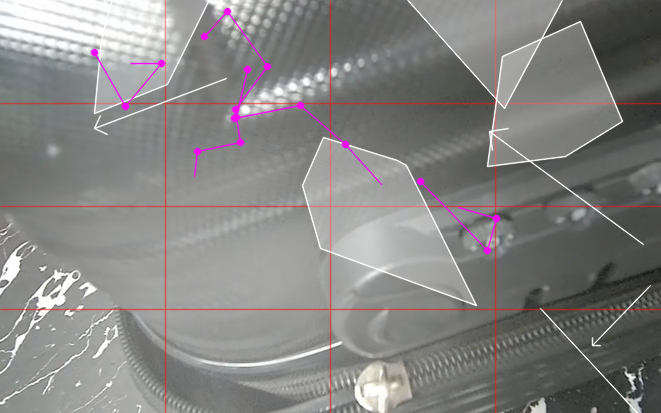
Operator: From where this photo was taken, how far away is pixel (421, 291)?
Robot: It's roughly 0.081 m from the lens.
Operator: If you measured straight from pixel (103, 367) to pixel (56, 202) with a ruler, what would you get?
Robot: About 0.238 m, straight-line.
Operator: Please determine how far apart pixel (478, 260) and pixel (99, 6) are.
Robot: Just about 0.069 m.
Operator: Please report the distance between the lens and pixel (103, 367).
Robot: That's 0.270 m.
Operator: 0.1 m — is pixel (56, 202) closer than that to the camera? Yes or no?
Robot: yes
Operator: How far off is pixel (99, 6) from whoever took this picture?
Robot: 0.057 m.
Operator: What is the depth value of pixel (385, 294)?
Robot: Around 0.080 m.
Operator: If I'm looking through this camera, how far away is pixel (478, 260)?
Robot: 0.076 m or so.
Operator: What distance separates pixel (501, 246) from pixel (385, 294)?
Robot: The distance is about 0.024 m.
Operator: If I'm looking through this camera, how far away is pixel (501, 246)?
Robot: 0.074 m.
